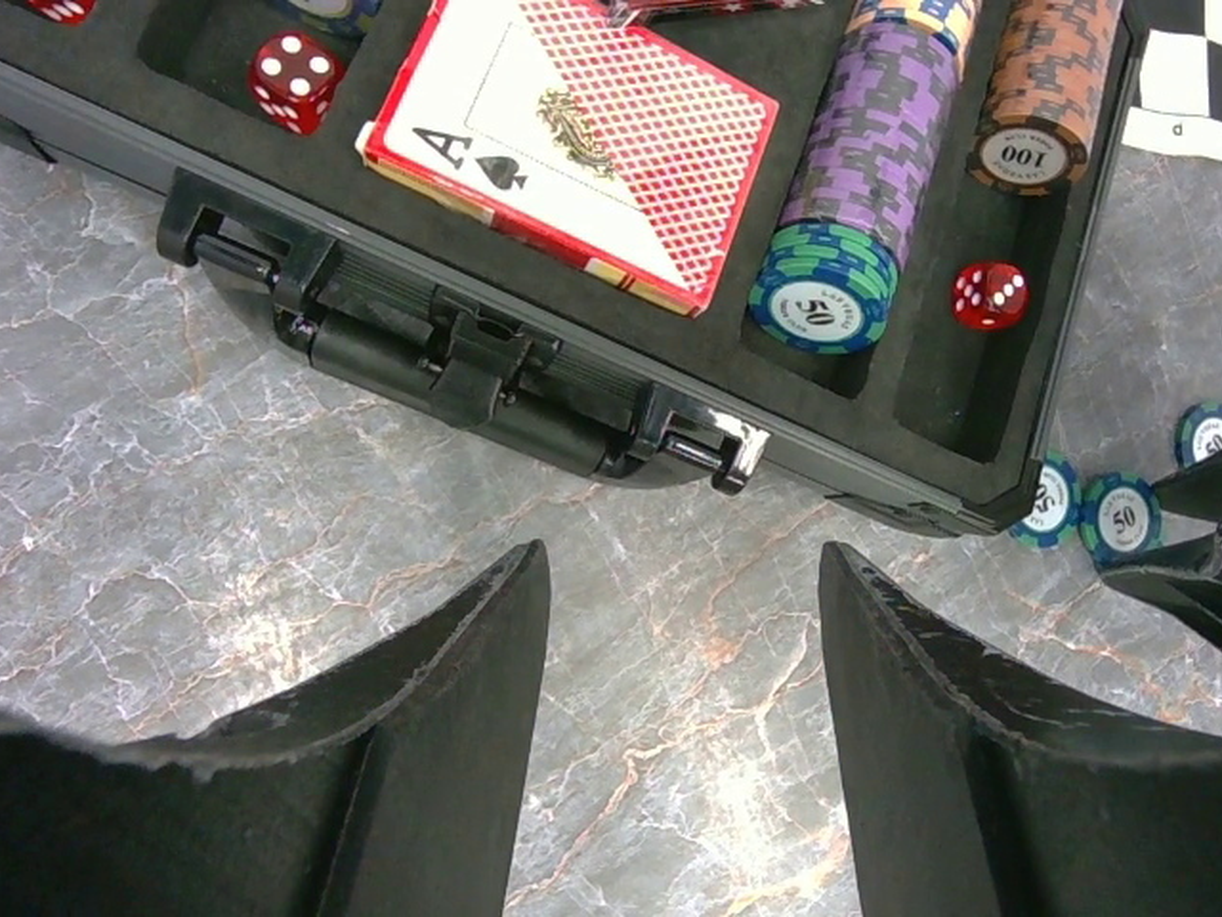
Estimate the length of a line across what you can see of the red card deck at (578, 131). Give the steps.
Physical size ≈ 8.8 cm
Opposite edges: (412, 50), (739, 211)
Size in pixels = √((739 − 412)² + (211 − 50)²) = 364 px
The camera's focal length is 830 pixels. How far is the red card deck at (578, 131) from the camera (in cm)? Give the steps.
Distance = focal length × physical size ÷ size in pixels = 830 × 8.8 ÷ 364 = 20.1 cm
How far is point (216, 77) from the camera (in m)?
0.205
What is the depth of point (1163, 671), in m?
0.349
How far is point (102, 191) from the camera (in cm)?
23.5
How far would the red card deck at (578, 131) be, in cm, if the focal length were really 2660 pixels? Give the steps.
Distance = focal length × physical size ÷ size in pixels = 2660 × 8.8 ÷ 364 = 64.3 cm
